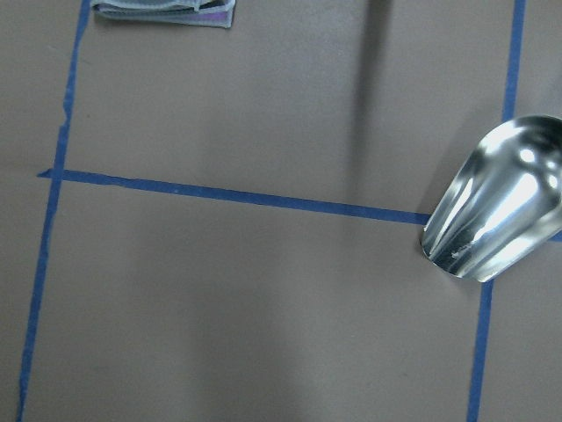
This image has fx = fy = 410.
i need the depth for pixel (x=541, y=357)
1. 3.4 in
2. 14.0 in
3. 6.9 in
2

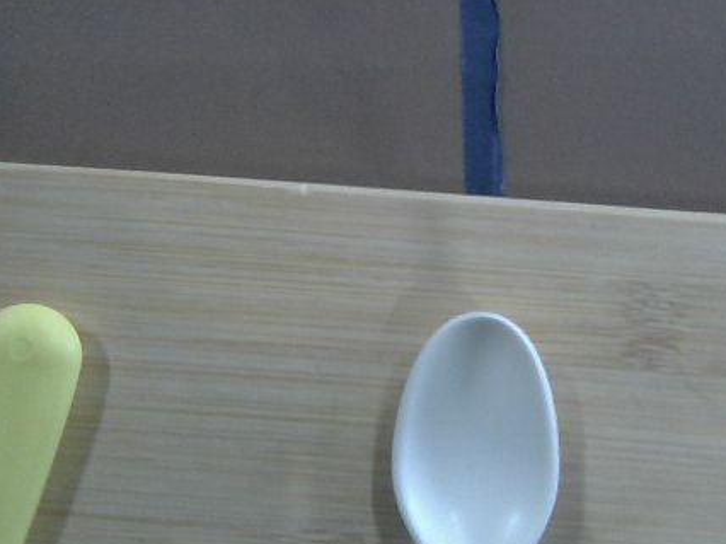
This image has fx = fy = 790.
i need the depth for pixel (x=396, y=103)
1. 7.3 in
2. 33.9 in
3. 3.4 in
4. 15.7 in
1

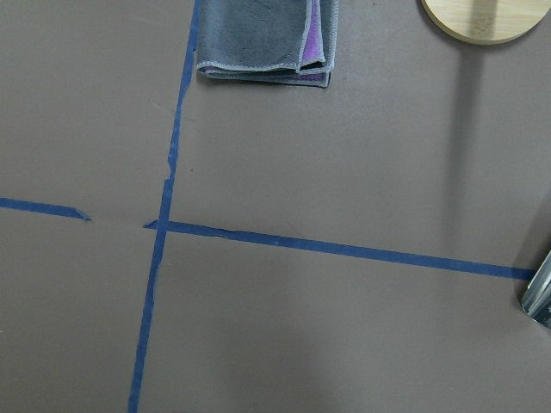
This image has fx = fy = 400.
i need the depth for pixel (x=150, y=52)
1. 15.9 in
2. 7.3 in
1

